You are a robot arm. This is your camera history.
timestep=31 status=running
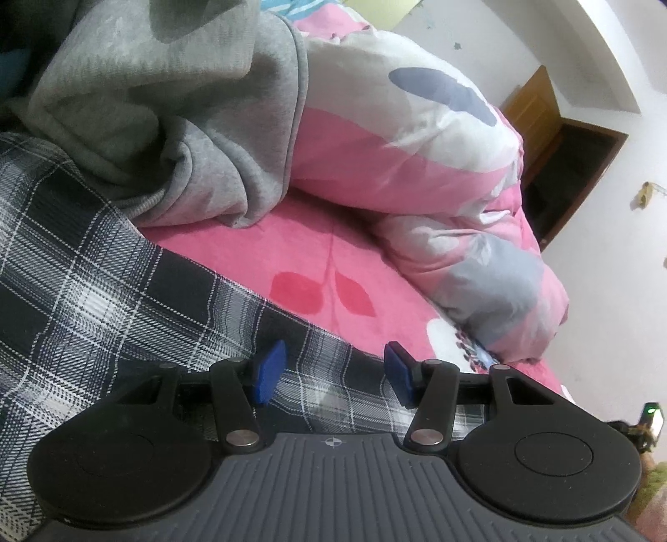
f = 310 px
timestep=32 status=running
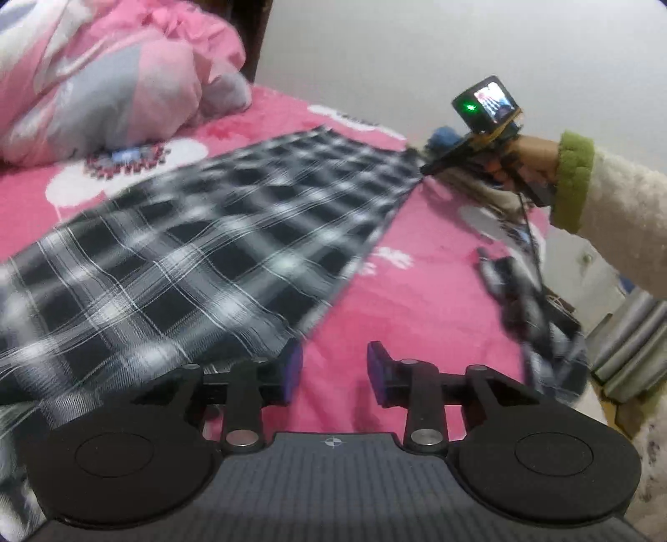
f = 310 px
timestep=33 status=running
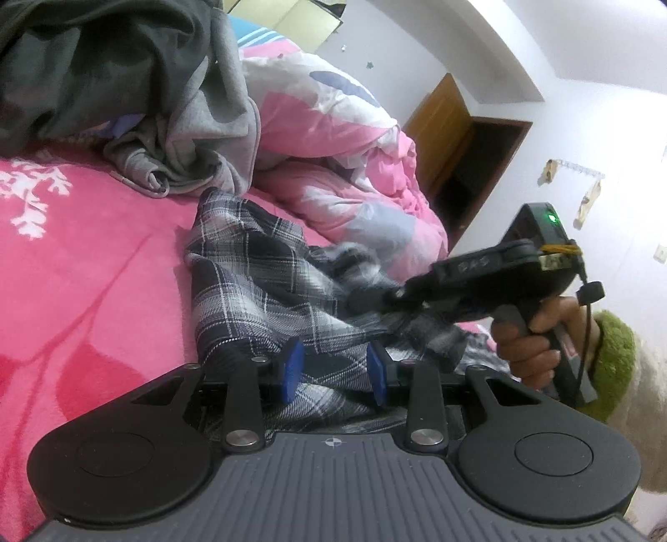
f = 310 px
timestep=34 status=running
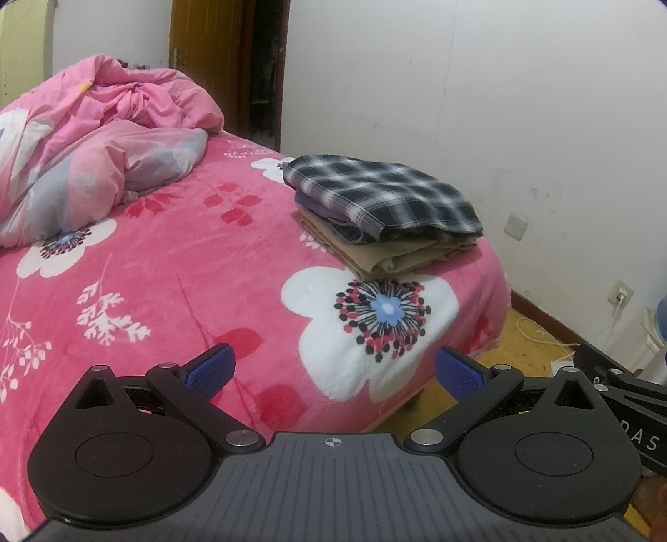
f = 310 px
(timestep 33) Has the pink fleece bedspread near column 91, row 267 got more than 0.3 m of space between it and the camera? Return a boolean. false
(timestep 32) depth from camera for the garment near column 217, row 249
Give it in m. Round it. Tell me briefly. Estimated at 0.22 m.
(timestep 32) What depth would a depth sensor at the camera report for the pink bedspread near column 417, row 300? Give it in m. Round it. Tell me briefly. Depth: 0.24 m.
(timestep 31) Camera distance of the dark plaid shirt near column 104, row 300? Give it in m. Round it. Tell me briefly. Roughly 0.10 m from the viewpoint.
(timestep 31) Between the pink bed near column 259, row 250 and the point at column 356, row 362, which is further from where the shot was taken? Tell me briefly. The pink bed near column 259, row 250 is further away.
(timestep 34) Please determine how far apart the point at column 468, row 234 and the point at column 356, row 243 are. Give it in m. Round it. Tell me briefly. About 0.18 m, straight-line.
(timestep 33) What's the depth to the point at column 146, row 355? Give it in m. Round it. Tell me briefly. That's 0.12 m.
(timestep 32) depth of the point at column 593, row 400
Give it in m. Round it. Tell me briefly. About 0.23 m.
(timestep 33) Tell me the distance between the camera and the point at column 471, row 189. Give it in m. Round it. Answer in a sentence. The camera is 2.36 m from the point at column 471, row 189.
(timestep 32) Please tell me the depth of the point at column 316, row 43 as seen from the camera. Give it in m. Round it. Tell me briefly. Looks like 1.39 m.
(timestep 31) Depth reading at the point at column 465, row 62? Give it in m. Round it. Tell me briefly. It's 1.79 m away.
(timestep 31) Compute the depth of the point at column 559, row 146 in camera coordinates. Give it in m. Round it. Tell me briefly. It's 2.00 m away.
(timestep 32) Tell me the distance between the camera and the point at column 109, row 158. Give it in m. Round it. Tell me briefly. Around 0.30 m.
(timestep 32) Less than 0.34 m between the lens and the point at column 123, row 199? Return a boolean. true
